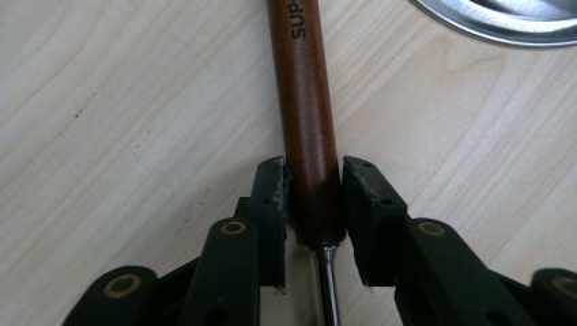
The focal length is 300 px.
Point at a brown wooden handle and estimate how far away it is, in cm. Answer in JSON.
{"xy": [309, 116], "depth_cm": 8.8}
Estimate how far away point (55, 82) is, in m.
0.117
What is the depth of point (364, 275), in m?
0.080
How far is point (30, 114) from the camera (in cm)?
11.7
